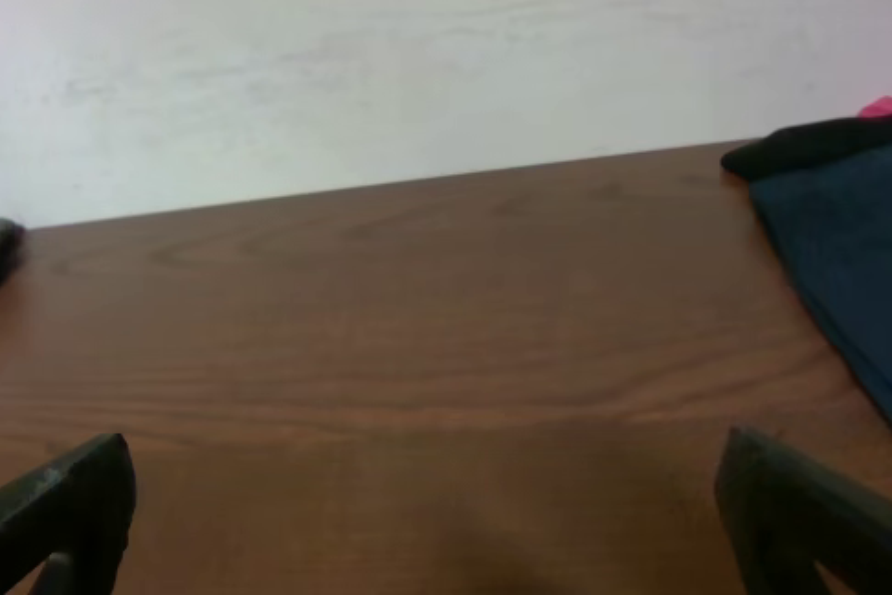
For alignment with the navy garment at (889, 221), would you move the gripper left or right?
1: left 2: right
Answer:
2
Along the approach direction, how far must the gripper still advance to reach the navy garment at (889, 221)?
1: 6.3 inches 2: 3.5 inches 3: 11.2 inches
Answer:
3
